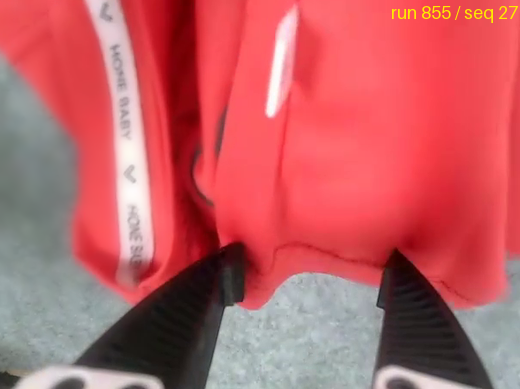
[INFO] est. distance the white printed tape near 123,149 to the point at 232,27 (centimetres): 5.3
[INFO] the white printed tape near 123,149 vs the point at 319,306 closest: white printed tape near 123,149
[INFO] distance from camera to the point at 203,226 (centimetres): 15.3
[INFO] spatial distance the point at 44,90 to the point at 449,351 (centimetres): 14.2
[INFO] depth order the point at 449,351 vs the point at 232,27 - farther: point at 232,27
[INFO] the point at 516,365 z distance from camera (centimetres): 18.9
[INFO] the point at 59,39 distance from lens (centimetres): 12.0
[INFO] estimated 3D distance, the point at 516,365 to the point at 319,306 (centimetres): 10.4
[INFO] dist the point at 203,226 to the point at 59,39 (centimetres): 7.8
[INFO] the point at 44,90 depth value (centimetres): 13.3
